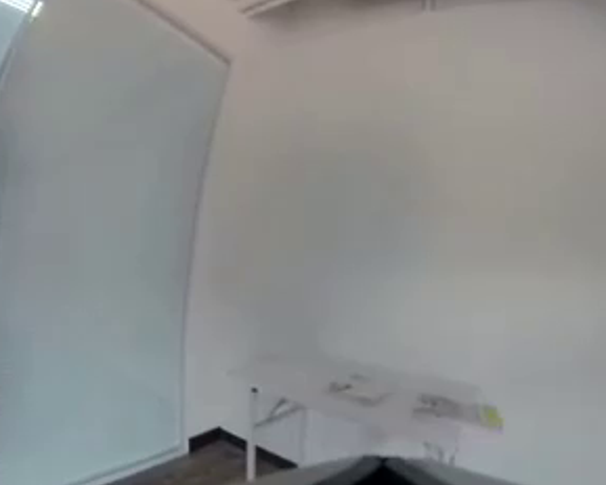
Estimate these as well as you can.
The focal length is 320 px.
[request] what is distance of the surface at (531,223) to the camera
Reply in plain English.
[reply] 1.004 metres or so.
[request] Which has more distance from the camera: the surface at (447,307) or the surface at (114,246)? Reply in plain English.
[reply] The more distant is the surface at (114,246).
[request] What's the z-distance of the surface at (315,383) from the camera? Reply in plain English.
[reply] Somewhere near 0.978 metres.
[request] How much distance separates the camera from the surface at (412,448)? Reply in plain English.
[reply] Close to 1.042 metres.
